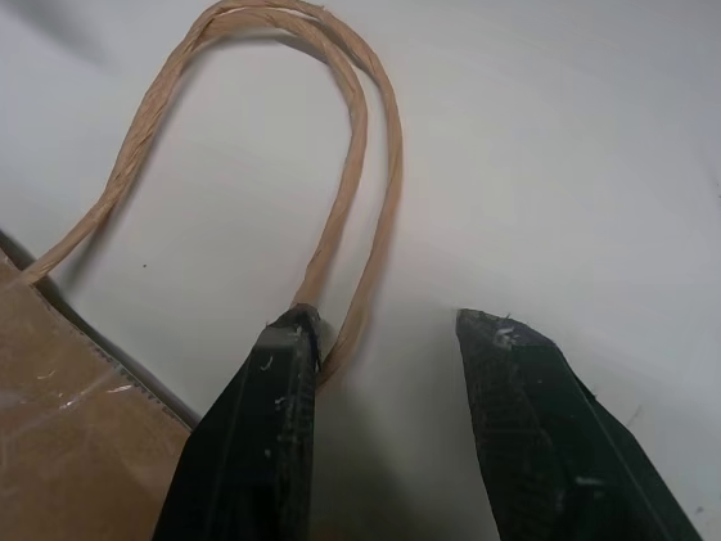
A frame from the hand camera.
Looking at this photo, what's the depth of the surface at x=289, y=35? Reply in plain English. Approximately 5.0 inches.
Need depth of the surface at x=499, y=246 from the camera. Reply in plain English. Maybe 4.0 inches.
The surface at x=16, y=473: more than 2 inches from the lens or not? Yes or no? yes
How far are the surface at x=16, y=473 and the surface at x=315, y=406 from each other? Reply in plain English. My estimate is 2.5 inches.
What's the z-distance of the surface at x=478, y=211 from the camera? Reply in plain English. I'd say 4.2 inches.
Give me the depth of the surface at x=315, y=406. Reply in plain English. I'd say 4.1 inches.
Could you check if the surface at x=88, y=192 is closer to the camera than 7 inches? Yes or no? yes
